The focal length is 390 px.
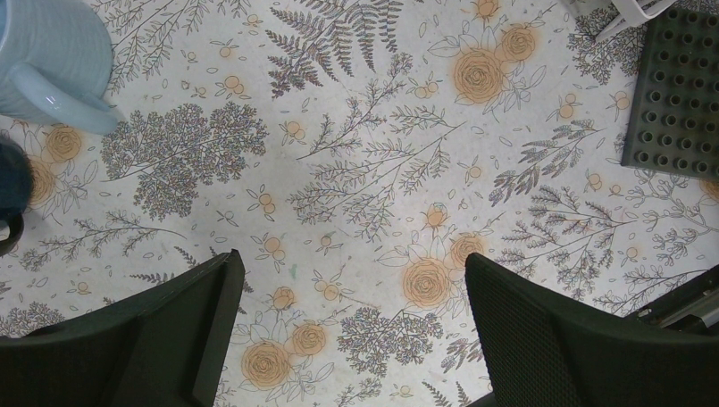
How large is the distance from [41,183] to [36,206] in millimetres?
19

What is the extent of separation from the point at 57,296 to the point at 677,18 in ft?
1.767

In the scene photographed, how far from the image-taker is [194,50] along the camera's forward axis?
0.988 feet

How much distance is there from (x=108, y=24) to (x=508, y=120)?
0.326m

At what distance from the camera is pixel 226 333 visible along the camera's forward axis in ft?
0.431

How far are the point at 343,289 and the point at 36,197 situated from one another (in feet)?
0.838

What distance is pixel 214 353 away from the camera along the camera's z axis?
11.9 centimetres

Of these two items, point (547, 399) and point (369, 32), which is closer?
point (547, 399)

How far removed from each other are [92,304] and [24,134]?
14.5cm

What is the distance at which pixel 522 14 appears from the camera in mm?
308

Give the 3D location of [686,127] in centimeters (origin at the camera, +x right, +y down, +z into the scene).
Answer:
(25.9, -6.0, 30.3)

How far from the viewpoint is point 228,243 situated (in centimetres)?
30.6

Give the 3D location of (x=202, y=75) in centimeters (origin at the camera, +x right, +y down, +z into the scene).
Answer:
(-12.4, -10.1, 30.2)

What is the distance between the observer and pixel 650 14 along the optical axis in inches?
10.11

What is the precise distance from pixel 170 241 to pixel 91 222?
0.064 m

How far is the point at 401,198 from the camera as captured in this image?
309 millimetres

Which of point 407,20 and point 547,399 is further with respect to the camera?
point 407,20

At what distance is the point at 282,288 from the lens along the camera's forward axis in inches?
12.15

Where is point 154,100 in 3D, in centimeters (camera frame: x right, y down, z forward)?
(-16.1, -8.1, 30.1)

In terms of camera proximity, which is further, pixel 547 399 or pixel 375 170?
pixel 375 170

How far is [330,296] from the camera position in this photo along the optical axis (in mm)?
310
